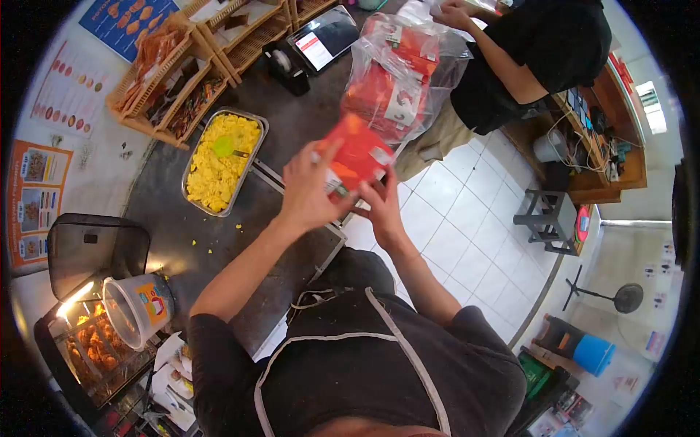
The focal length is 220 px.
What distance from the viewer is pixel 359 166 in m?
0.37

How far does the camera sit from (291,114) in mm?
626

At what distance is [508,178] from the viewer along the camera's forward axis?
151.6cm

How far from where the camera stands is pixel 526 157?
1488 mm

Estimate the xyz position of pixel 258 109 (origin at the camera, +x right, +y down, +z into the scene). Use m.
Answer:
(-0.301, -0.352, 0.635)

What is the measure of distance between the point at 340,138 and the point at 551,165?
2199mm

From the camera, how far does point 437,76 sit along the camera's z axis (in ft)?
1.45

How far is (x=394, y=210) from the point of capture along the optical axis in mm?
355

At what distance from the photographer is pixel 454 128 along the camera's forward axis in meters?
0.66

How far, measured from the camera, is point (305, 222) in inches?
13.18

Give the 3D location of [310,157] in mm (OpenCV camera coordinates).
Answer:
(-64, -94, 352)

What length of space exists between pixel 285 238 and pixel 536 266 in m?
2.30

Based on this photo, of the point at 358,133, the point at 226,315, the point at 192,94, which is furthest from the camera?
the point at 192,94

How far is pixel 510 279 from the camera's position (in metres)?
1.54

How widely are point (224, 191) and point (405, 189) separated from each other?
1165 millimetres

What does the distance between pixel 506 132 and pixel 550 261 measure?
4.471 feet

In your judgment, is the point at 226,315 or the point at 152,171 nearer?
the point at 226,315

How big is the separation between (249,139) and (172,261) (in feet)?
1.65

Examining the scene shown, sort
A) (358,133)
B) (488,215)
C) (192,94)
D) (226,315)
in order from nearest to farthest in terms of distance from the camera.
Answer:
1. (226,315)
2. (358,133)
3. (192,94)
4. (488,215)

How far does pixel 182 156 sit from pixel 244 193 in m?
0.29

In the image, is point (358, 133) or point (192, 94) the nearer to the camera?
point (358, 133)

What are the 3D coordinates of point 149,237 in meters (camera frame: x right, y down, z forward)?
(-0.743, 0.083, 0.576)
